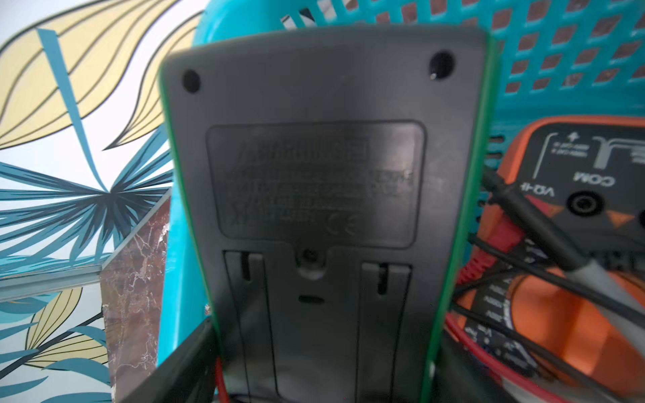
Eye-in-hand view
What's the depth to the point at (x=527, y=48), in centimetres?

10.0 cm.

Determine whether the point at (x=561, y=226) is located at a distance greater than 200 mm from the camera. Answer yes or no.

No.

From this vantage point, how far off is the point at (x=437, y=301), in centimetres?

6.1 cm.

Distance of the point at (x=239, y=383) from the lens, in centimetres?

8.3 cm.

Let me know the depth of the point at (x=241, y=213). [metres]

0.063 m.

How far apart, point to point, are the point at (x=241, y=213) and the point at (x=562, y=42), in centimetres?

14.1 cm.

